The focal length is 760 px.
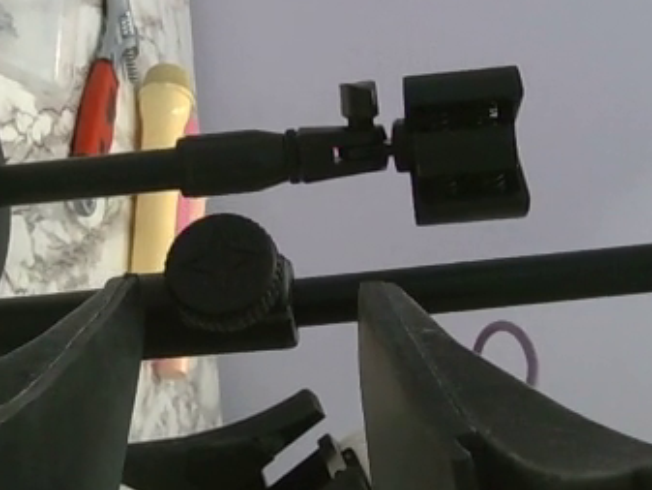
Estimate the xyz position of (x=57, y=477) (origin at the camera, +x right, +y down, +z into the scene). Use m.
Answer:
(-0.033, 0.028, 0.091)

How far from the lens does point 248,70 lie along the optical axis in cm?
100.1

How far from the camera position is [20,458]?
3.06 inches

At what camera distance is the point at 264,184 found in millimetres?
290

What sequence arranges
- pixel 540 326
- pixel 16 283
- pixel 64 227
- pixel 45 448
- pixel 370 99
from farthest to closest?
pixel 540 326 → pixel 64 227 → pixel 16 283 → pixel 370 99 → pixel 45 448

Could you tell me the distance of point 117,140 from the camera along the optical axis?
23.13 inches

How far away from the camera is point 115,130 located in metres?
0.583

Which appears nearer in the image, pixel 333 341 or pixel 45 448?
pixel 45 448

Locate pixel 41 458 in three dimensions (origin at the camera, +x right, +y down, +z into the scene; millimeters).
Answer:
(-32, 24, 85)

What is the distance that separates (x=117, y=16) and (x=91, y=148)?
14.9 centimetres

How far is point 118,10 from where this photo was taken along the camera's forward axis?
0.578m

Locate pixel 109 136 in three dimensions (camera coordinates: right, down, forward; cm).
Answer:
(-15.1, -7.5, 51.8)

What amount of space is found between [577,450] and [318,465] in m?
0.377

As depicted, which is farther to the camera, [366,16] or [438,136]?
[366,16]

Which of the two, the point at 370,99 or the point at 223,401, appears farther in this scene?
the point at 223,401

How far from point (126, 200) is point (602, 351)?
649mm

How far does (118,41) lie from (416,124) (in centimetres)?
39.1

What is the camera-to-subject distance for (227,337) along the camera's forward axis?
147 millimetres

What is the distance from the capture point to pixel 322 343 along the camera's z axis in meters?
0.981

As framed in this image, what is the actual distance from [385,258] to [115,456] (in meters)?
0.870

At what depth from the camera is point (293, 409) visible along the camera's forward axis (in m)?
0.433

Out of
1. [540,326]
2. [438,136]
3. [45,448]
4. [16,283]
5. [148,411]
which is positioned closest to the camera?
[45,448]

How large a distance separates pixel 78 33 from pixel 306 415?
0.301m
